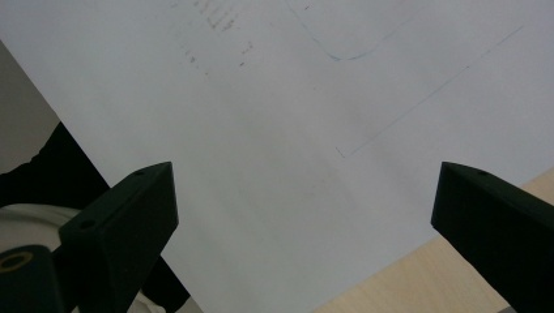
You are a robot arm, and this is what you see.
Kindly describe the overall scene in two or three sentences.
A large white sheet with faint pen lines and some small marks near the top fills most of the view, lying at an angle. A light wood-coloured surface is visible at the lower right, while dark and pale items appear at the lower left. Two black gripper jaws extend into the frame from the left and right.
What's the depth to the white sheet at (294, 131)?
~34.2 centimeters.
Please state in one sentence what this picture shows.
The picture shows a close view of a large, lightly marked white sheet beside a light wood-coloured surface, with the black jaws of a gripper at either side.
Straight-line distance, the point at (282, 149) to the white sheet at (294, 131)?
~2.6 centimeters.
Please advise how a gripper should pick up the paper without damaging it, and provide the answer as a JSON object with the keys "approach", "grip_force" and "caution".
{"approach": "Lift a free edge or corner gently and pinch it between the jaws", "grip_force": "light", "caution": "Avoid creasing, tearing or dragging the sheet"}
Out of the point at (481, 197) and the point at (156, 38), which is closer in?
The point at (481, 197).
